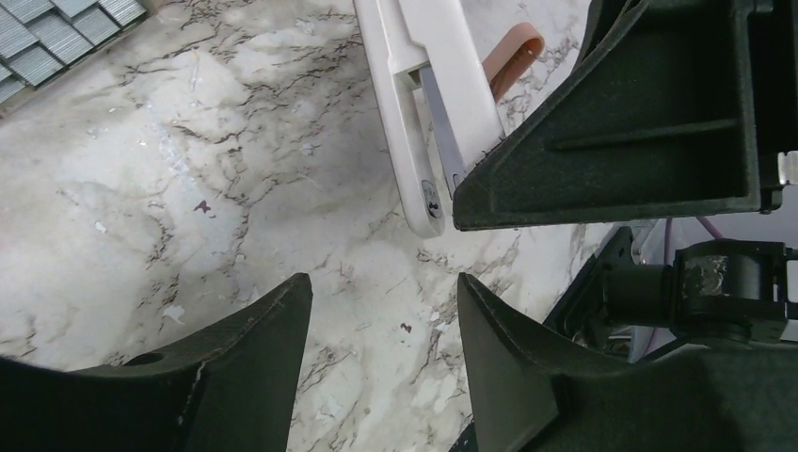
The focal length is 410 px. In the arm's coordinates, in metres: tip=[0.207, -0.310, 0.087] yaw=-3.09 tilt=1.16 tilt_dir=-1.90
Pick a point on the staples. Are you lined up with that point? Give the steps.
Staples: pixel (42, 39)
Spot straight below the gripper: (289, 284)
Gap right in the picture ≈ -0.103 m
Gap up in the picture ≈ 0.084 m
Picture right, in the arm's axes = (cos(yaw), sin(yaw)) = (cos(-3.09), sin(-3.09)) = (-0.999, -0.052)
Picture up, in the arm's axes = (-sin(yaw), cos(yaw)) = (0.052, -0.999)
Move = gap right · picture right + gap up · picture up = -0.103 · (-0.999, -0.052) + 0.084 · (0.052, -0.999) = (0.107, -0.079) m
Goal = tip + move = (0.207, -0.310) + (0.107, -0.079) = (0.314, -0.389) m
Length of the move = √(0.107² + (-0.079)²) = 0.133 m
Lined up (within 0.02 m)? 0.133 ≥ 0.02, so no
